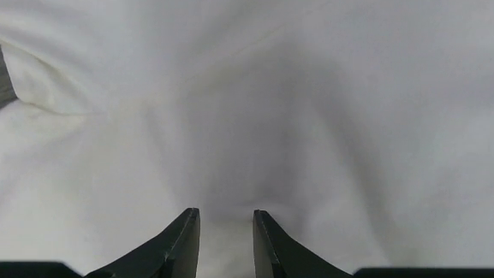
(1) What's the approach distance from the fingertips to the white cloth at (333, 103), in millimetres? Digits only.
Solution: 25
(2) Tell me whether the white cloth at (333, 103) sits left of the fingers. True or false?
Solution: False
